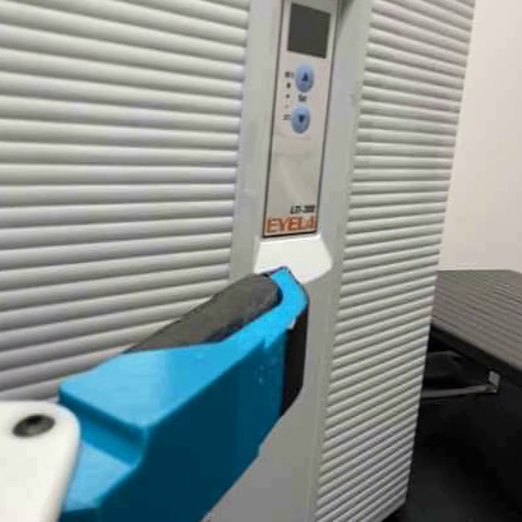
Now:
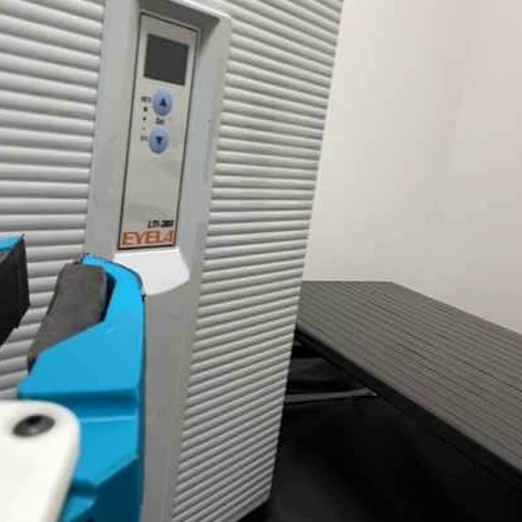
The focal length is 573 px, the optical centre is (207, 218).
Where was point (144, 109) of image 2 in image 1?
[287, 85]
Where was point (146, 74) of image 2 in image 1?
[289, 47]
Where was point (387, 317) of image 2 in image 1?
[517, 306]
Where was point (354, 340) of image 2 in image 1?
[488, 332]
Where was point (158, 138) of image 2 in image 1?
[301, 116]
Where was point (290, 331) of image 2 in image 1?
[426, 323]
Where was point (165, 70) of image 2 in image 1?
[307, 42]
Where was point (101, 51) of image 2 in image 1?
[248, 24]
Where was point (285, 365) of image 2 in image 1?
[421, 361]
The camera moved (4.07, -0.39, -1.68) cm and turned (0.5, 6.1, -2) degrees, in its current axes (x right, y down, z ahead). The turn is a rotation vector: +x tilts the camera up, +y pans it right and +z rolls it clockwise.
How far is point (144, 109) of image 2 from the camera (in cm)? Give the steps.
In image 1: (287, 85)
Lens distortion: small
Without the rotation = (287, 85) rotated by (-0.5, -6.1, 2) degrees = (230, 93)
Disparity in x = 230 − 144 = 86 px
Pixels from centre = 230 − 207 = 23 px
Depth = (focal length × move right − pixels from centre × move ahead) ÷ disparity = (573 × 4.07 − 23 × (-1.68)) ÷ 86 = (2332.11 − (-38.64)) ÷ 86 = 2370.75 ÷ 86 = 27.6 cm
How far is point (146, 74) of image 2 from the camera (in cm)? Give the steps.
In image 1: (289, 47)
Lens distortion: small
Without the rotation = (289, 47) rotated by (-0.5, -6.1, 2) degrees = (233, 56)
Disparity in x = 233 − 146 = 87 px
Pixels from centre = 233 − 207 = 26 px
Depth = (focal length × move right − pixels from centre × move ahead) ÷ disparity = (573 × 4.07 − 26 × (-1.68)) ÷ 87 = (2332.11 − (-43.68)) ÷ 87 = 2375.79 ÷ 87 = 27.3 cm
